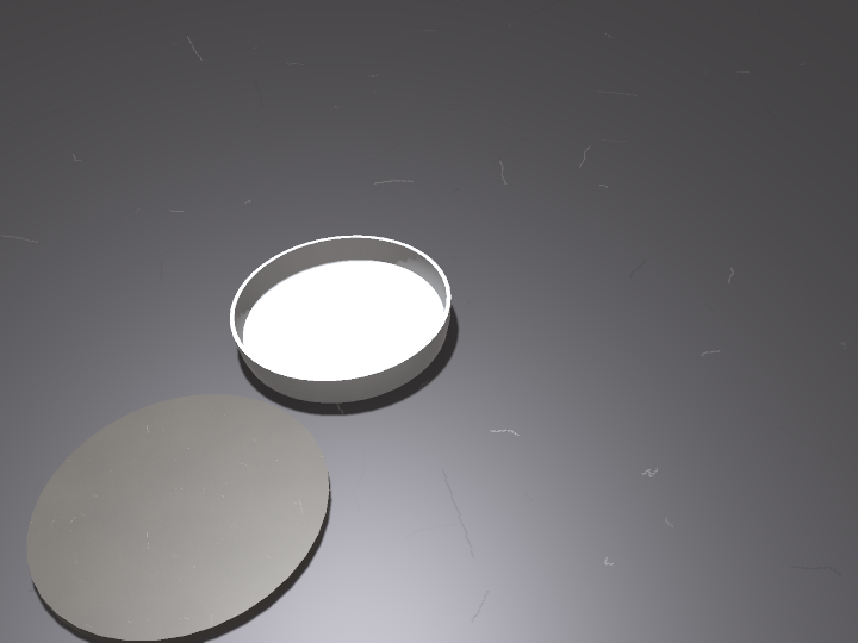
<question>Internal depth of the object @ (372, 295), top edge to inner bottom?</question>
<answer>11 millimeters.</answer>
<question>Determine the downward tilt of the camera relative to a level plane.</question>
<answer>42 deg.</answer>
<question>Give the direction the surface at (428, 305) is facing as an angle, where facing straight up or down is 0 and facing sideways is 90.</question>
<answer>0 deg.</answer>
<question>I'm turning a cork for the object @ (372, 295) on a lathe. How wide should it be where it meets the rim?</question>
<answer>88 millimeters.</answer>
